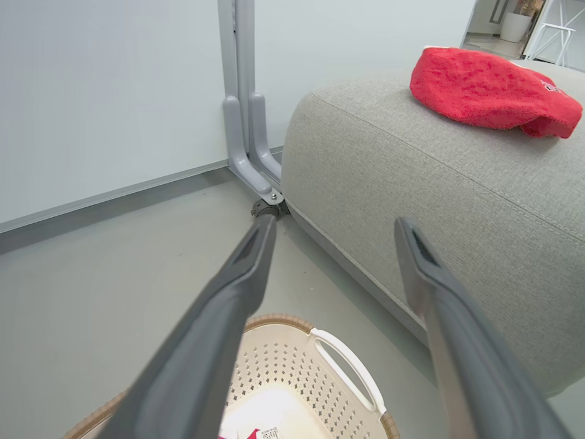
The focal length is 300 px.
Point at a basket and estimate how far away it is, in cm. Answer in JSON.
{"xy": [294, 394], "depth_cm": 41.6}
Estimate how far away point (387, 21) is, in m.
0.869
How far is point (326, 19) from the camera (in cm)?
73.2
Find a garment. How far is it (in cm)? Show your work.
Location: (484, 92)
Opposite edges: (412, 75), (582, 109)
Span in the image = sqrt((582 - 412)^2 + (109 - 75)^2) = 173 px
True span: about 20.9 cm
Distance = focal length * true span / span in the image = 300 * 20.9 / 173 = 36.2 cm
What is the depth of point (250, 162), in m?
0.797
